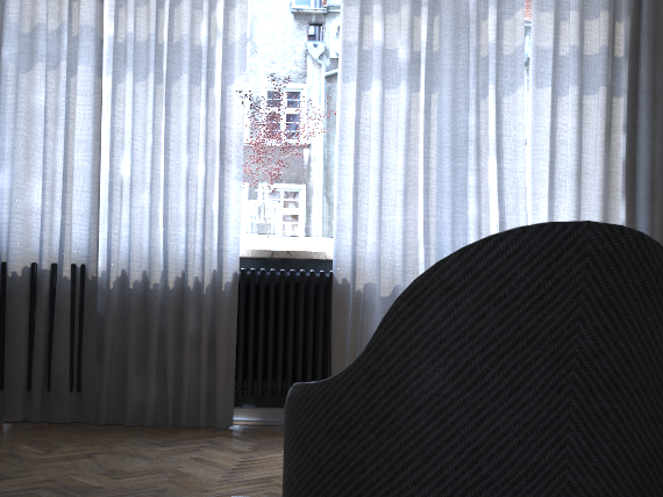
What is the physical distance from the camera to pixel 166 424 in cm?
483

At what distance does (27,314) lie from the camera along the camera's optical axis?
491cm

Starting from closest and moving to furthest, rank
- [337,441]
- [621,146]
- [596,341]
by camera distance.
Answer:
[596,341] → [337,441] → [621,146]

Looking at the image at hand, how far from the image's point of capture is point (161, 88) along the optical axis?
4832 millimetres

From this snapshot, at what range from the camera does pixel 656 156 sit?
15.3 feet

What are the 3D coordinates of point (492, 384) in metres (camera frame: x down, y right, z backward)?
(0.17, 0.21, -1.30)

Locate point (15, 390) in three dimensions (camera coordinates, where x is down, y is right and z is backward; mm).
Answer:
(659, -1450, -4880)

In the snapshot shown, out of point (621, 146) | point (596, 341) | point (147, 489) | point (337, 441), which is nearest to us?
point (596, 341)

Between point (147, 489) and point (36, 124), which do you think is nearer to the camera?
point (147, 489)

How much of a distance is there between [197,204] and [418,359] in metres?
3.59

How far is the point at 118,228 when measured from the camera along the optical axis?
15.9ft

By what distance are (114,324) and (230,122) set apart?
3.54 ft

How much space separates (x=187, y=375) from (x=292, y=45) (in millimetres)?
1724

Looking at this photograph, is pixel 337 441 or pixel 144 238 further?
pixel 144 238

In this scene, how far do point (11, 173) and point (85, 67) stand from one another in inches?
23.7

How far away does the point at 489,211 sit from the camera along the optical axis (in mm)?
4676

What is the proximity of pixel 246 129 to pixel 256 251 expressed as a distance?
680 millimetres

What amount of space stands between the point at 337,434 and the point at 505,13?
3646 millimetres

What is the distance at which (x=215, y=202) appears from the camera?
4.85 metres

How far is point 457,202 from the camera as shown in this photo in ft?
15.4

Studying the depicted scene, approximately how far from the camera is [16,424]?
4.83 meters

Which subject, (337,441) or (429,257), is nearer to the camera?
(337,441)

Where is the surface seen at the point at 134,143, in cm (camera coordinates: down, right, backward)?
(-48, -90, -484)
